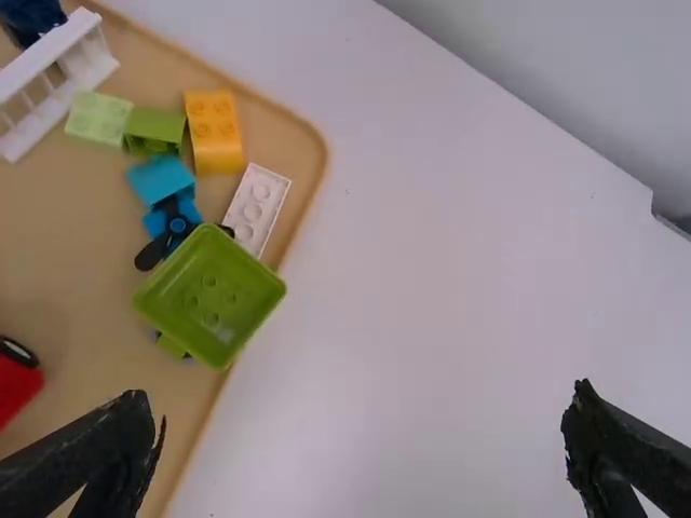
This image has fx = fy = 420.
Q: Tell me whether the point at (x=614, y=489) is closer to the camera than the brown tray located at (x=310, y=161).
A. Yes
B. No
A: A
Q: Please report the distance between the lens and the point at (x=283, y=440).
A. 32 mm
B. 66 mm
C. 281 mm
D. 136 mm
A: C
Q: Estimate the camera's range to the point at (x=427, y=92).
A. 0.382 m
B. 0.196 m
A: A
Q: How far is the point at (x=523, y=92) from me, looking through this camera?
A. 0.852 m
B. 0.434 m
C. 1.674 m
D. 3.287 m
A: B
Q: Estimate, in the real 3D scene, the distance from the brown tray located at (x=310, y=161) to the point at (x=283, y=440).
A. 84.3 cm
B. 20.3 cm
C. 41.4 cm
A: B
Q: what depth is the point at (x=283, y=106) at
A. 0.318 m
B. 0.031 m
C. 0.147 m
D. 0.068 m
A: A
